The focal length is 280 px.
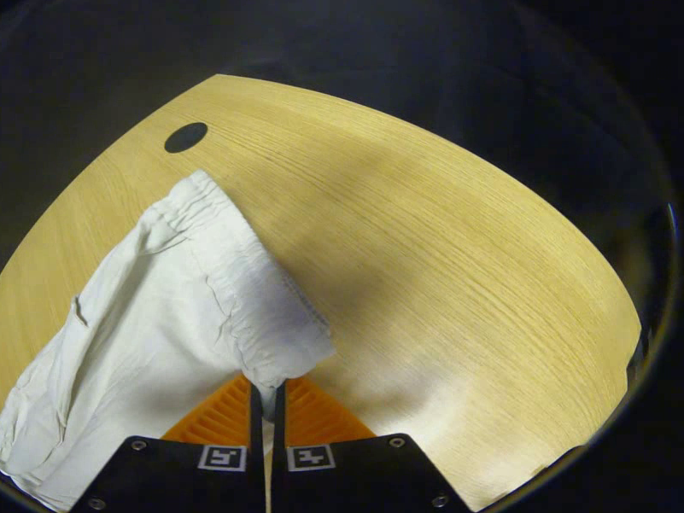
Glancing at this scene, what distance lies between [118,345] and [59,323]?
11.1 cm

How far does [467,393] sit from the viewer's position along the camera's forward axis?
136 millimetres

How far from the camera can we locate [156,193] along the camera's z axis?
22.1 cm

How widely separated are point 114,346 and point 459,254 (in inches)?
10.23

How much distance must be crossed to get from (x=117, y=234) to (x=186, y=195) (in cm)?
10.7

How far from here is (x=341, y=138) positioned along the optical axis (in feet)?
0.777

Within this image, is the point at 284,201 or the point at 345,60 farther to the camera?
the point at 345,60

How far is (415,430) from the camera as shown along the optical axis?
127 mm

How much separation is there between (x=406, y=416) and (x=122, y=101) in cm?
51.6

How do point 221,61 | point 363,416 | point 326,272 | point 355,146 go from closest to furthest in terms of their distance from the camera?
point 363,416
point 326,272
point 355,146
point 221,61

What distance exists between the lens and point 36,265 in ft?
0.615

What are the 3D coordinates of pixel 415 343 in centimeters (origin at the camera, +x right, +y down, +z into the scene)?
(4.6, 5.7, 15.3)

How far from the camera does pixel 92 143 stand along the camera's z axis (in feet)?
0.822

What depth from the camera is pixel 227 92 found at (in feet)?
1.028

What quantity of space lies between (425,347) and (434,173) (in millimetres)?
151

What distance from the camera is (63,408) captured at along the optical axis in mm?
101

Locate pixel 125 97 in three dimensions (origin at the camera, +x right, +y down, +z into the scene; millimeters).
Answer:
(-290, -276, 241)

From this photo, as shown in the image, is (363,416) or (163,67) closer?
(363,416)

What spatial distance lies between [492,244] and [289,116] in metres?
0.245

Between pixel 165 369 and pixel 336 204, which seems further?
pixel 336 204

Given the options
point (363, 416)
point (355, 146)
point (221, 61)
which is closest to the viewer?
point (363, 416)

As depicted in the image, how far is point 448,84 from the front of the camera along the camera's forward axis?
395 mm

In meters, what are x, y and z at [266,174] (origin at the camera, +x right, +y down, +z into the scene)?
(-0.061, -0.081, 0.219)
